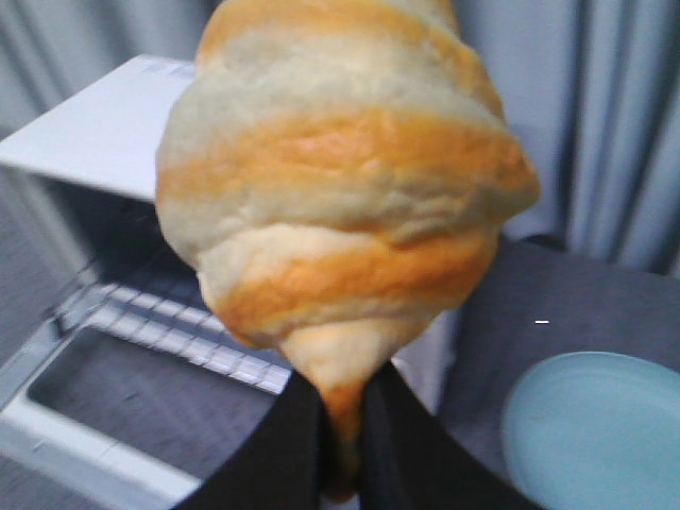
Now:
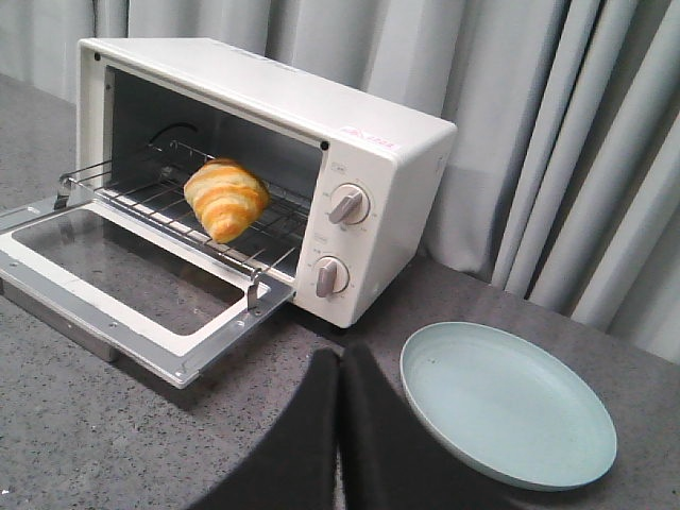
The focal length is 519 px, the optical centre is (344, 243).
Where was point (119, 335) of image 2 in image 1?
out of view
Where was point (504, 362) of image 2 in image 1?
[609, 389]
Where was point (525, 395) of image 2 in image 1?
[644, 436]
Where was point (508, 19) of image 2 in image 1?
out of view
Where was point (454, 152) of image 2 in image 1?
hidden
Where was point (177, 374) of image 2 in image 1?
out of view
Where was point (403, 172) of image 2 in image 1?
hidden
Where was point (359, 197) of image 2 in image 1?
hidden
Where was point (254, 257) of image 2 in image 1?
hidden
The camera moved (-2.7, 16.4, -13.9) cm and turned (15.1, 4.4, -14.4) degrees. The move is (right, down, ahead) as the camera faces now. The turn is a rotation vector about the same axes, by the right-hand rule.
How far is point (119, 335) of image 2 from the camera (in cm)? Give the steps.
Same point in image 1: out of view, so can't triangulate
Depth by eye ≈ 41.5 cm
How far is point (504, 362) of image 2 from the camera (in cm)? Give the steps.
Same point in image 1: (609, 389)
Lens distortion: small
Without the rotation = (609, 389) rotated by (-15.1, -4.4, 14.4) degrees = (526, 609)
Shift in y = 609 − 362 = 247 px
Pixels from centre = 609 − 243 = 366 px
Depth = (focal length × move down − pixels from centre × move ahead) / shift = (519 × 16.4 − 366 × (-13.9)) / 247 = (8511.6 − (-5087.4)) / 247 = 13599 / 247 = 55.1 cm
